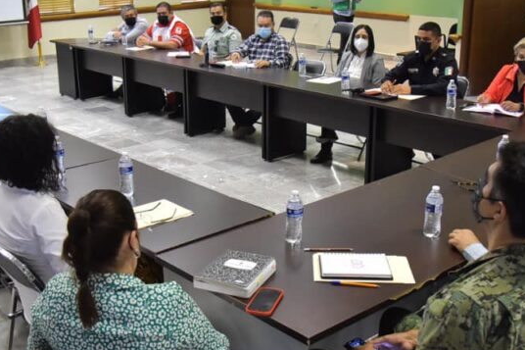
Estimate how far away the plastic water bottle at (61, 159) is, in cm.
331.6
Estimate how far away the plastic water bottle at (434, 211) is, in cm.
253.1
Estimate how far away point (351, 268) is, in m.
2.22
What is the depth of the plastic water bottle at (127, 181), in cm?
301.0
